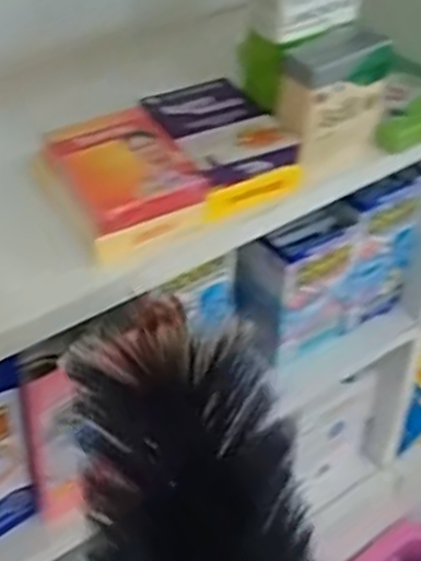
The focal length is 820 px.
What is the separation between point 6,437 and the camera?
1.780ft

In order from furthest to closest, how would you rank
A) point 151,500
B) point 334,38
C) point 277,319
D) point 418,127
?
point 277,319 > point 418,127 > point 334,38 > point 151,500

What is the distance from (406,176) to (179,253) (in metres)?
0.266

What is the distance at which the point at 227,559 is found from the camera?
15.23 inches

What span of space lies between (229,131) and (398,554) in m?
0.640

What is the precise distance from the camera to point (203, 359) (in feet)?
1.317

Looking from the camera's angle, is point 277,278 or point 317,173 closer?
point 317,173

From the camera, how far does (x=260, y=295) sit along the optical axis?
68.3 cm

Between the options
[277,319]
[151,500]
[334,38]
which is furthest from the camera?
[277,319]

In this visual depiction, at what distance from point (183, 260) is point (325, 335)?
0.259 meters

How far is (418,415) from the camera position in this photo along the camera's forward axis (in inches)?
37.20

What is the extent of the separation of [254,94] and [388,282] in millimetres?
266

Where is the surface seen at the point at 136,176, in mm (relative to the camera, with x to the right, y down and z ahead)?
(-44, -62, 479)

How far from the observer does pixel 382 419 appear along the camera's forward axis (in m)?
0.895

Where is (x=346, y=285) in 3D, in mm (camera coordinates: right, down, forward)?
(113, 2, 712)

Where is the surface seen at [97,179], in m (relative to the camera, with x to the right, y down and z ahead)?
(-0.067, -0.060, 0.480)

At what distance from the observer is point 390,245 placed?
27.93 inches

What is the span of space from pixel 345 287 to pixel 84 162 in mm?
302

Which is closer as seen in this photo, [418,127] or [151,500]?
[151,500]

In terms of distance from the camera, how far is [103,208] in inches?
18.64

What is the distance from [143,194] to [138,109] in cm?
8.8

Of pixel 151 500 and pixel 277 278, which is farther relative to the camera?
pixel 277 278

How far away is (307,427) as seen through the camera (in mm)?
809
